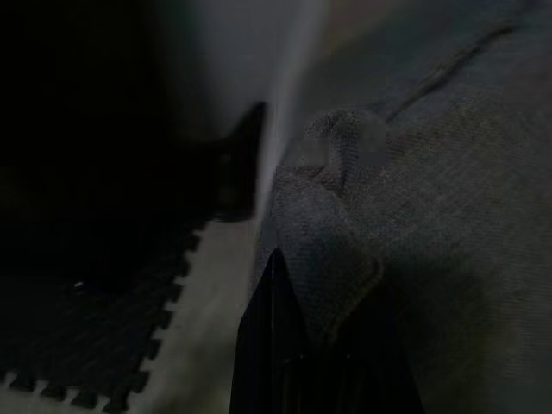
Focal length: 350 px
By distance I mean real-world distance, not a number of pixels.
How far apart, point to point, are pixel [441, 224] and pixel [254, 329]? Reply in plain English.
Answer: Approximately 5.6 cm.
If I'm looking through this camera, how far away is pixel [185, 267]? Reply in plain English.
Answer: Around 79.0 cm.
What's the depth to pixel [387, 202]? Reply in plain English.
Answer: Approximately 9.6 cm.
Estimate the real-world distance between pixel [521, 290] and pixel [185, 267]. Reply in plain English.
Answer: Best guess: 75.7 cm.
For this image, determine the depth of pixel [441, 224]. Reply in plain English.
Answer: The depth is 9.2 cm.
Checking: how far is pixel [357, 392] from pixel [465, 314]? Reply in plain English.
Answer: Straight line: 4.4 cm.
